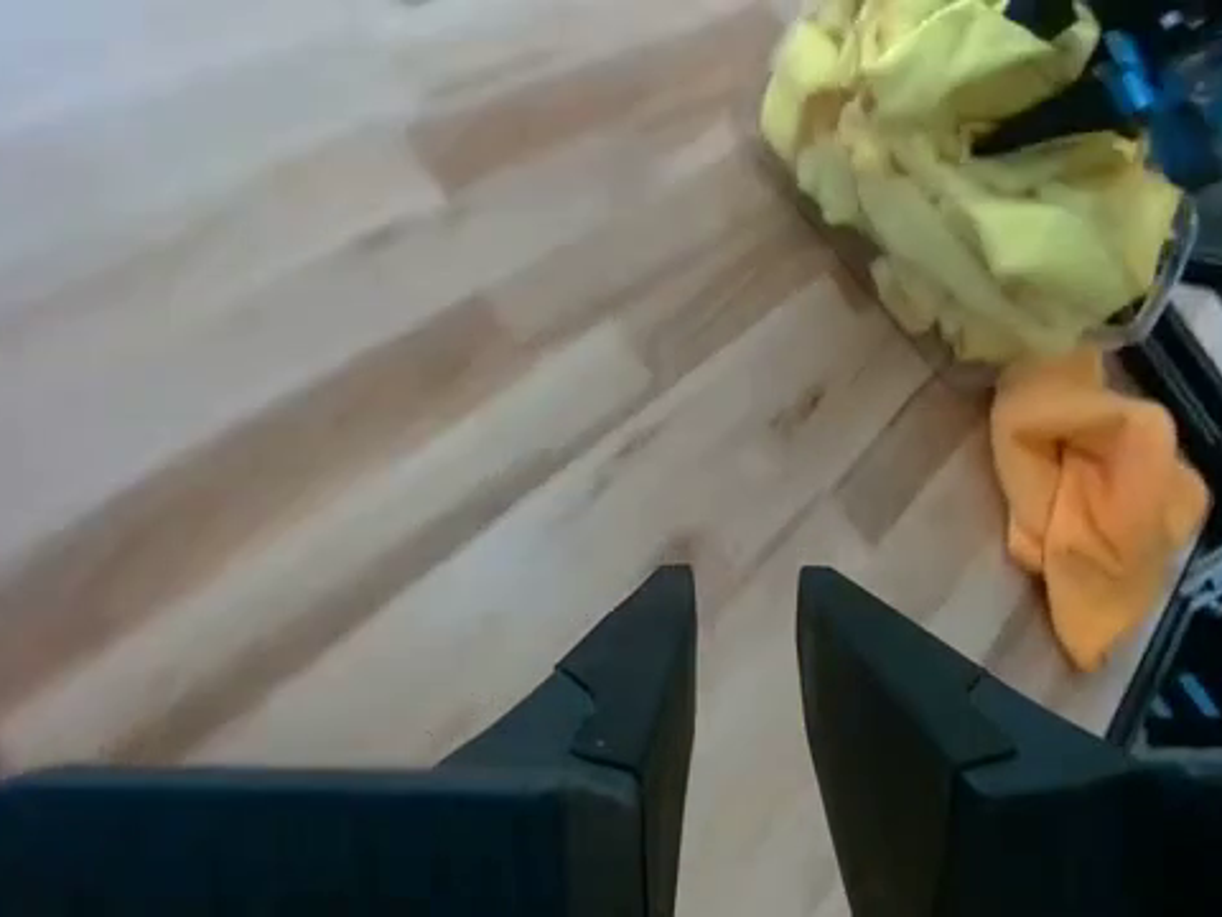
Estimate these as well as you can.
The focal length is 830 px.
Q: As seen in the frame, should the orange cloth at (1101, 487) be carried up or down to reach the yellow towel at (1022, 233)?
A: up
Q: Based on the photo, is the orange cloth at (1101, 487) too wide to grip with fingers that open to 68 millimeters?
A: yes
